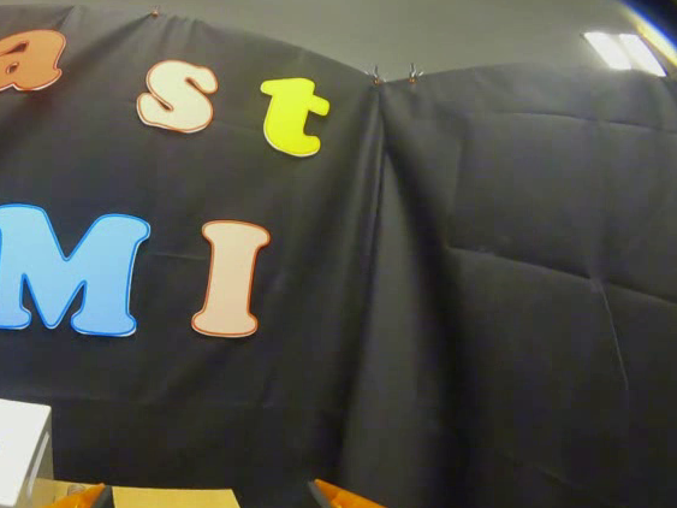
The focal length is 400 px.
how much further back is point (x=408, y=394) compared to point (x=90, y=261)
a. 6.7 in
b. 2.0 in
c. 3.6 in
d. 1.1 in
a
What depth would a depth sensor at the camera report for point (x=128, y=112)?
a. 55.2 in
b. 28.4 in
b
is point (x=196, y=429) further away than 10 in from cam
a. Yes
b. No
a
